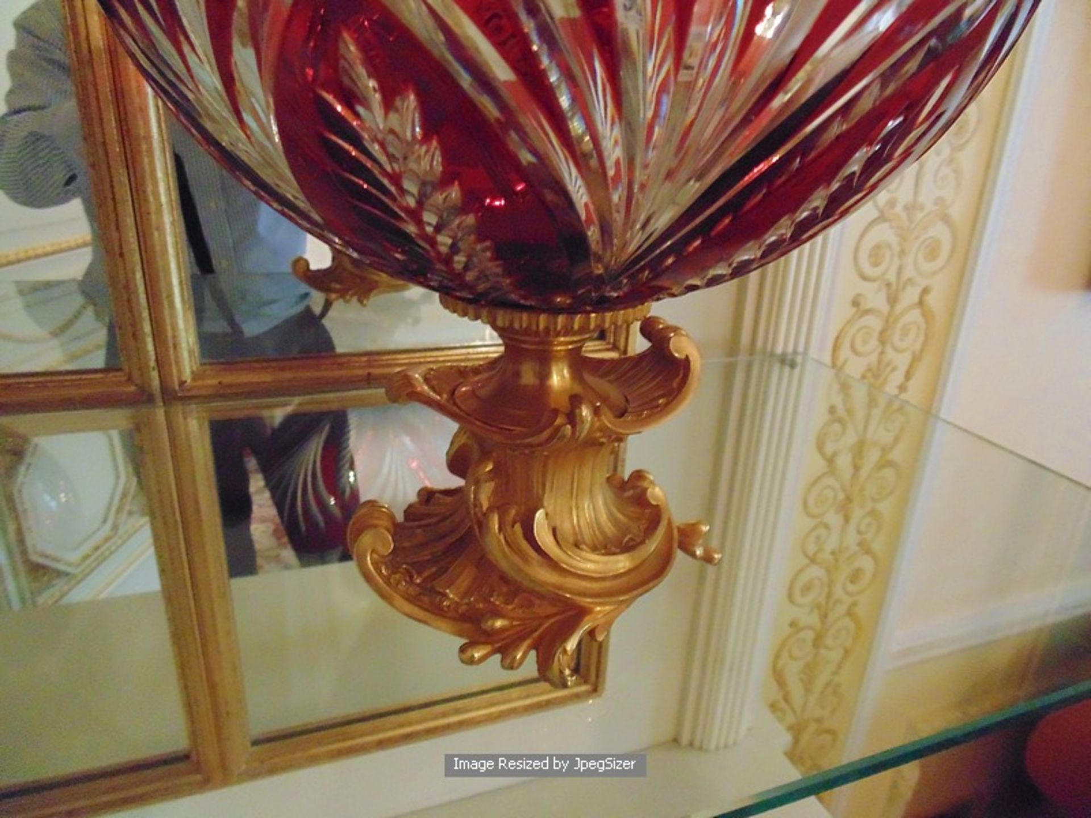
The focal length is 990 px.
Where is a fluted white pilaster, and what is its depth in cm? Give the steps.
Pixel: (752, 496)
Endpoints: (712, 745), (795, 252)
Size in the image = sqrt((795 - 712)^2 + (745 - 252)^2) = 500 px
True size ≈ 42.0 cm
Depth = focal length * true size / size in the image = 990 * 42.0 / 500 = 83.2 cm
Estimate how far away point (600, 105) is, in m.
0.425
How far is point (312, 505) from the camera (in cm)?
80.1
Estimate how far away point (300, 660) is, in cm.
69.5
